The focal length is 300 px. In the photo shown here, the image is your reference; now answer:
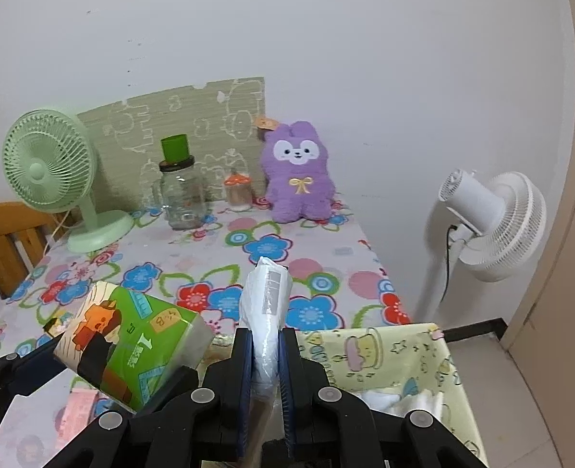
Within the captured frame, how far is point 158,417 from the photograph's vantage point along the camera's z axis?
6.4 cm

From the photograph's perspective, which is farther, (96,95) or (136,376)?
(96,95)

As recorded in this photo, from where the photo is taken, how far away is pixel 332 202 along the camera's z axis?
25.63 inches

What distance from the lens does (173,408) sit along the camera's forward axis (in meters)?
0.066

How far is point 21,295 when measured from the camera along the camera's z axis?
39.8 centimetres

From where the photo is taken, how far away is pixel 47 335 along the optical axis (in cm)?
31.9

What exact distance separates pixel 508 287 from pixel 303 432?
4.292ft

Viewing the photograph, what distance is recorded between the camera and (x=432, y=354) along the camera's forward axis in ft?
0.661

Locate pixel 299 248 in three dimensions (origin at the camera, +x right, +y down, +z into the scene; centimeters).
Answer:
(2.0, 2.5, 49.9)

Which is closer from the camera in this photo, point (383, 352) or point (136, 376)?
point (136, 376)

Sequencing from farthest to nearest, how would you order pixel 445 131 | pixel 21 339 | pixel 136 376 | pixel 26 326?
1. pixel 445 131
2. pixel 26 326
3. pixel 21 339
4. pixel 136 376

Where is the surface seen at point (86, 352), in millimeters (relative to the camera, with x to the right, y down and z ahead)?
(-94, 54, 107)

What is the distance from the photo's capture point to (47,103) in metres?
0.510

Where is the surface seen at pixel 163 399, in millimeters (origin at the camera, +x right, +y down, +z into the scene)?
(-45, 60, 89)

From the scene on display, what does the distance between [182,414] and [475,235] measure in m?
0.740

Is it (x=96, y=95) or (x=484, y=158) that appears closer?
(x=96, y=95)

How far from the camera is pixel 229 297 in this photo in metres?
0.397

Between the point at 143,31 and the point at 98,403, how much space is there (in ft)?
2.278

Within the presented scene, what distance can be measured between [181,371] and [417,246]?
840mm

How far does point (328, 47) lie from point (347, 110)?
15.2 centimetres

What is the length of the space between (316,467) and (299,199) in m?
0.459

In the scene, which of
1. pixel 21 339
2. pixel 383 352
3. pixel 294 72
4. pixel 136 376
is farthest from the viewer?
pixel 294 72

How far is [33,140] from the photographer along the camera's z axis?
357 mm
